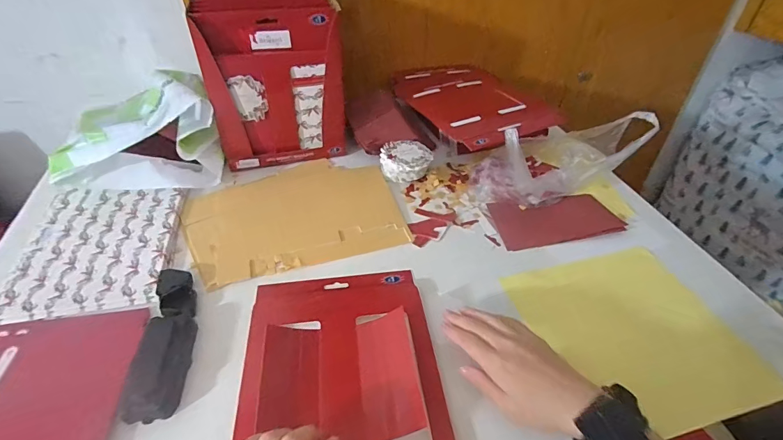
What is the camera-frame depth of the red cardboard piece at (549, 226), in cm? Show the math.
Edge pixels: (494, 228), (613, 213)
True size across the view ~ 17.6 cm
Size in the image = sqrt((613 - 494)**2 + (228 - 213)**2) = 120 px
Focal length ~ 400 px
Distance = focal length * true size / size in the image = 400 * 17.6 / 120 = 58.7 cm
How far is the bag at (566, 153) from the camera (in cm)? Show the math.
Edge pixels: (472, 176), (659, 130)
True size across the view ~ 29.8 cm
Size in the image = sqrt((659 - 472)**2 + (176 - 130)**2) = 193 px
Distance = focal length * true size / size in the image = 400 * 29.8 / 193 = 61.8 cm
